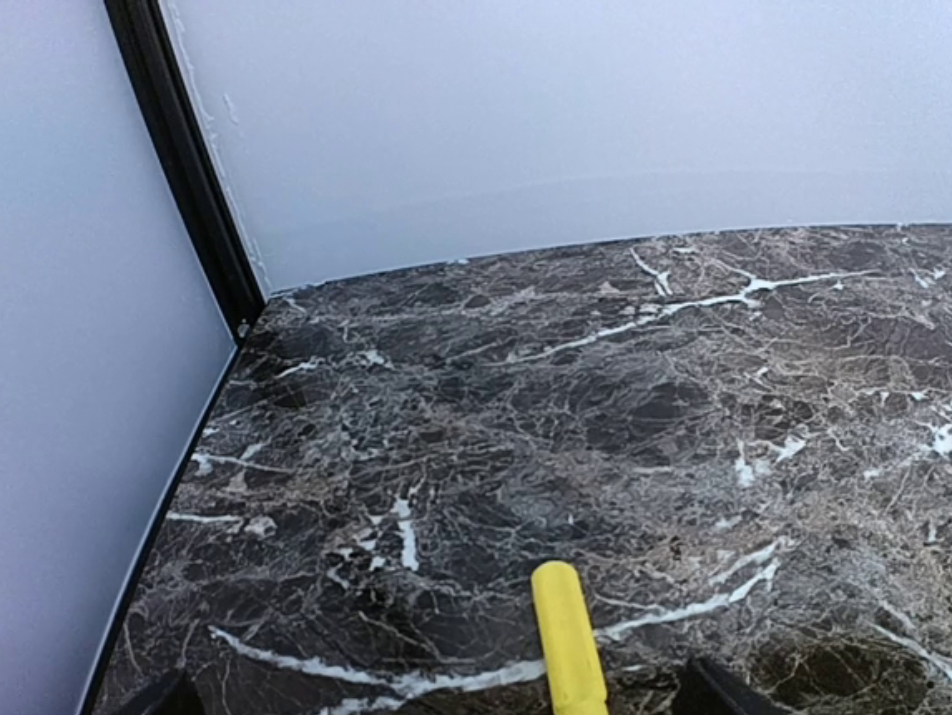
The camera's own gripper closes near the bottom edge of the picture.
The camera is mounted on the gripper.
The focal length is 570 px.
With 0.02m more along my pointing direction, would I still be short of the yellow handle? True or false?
True
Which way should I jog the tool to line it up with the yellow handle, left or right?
Right
